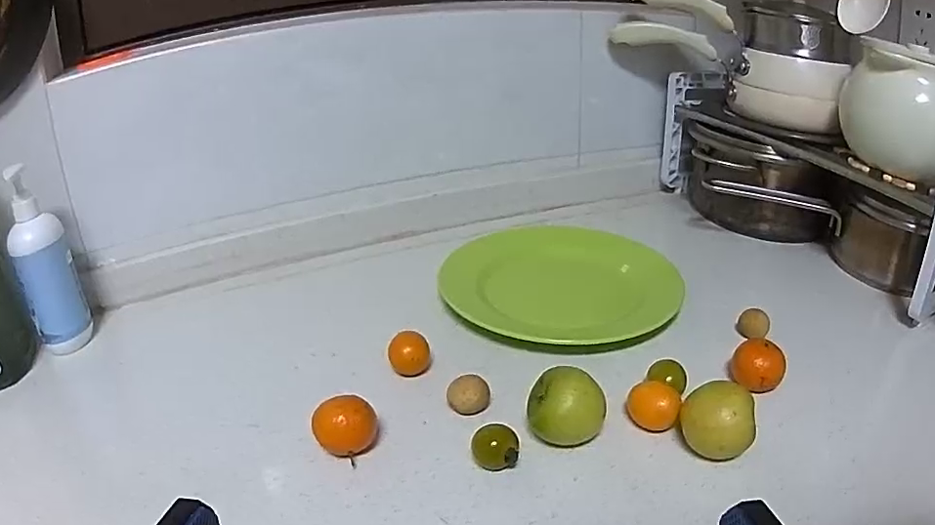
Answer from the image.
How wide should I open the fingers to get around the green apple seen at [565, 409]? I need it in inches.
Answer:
2
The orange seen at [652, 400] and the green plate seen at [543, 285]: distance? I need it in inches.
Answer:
8
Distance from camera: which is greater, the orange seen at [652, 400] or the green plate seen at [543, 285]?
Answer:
green plate
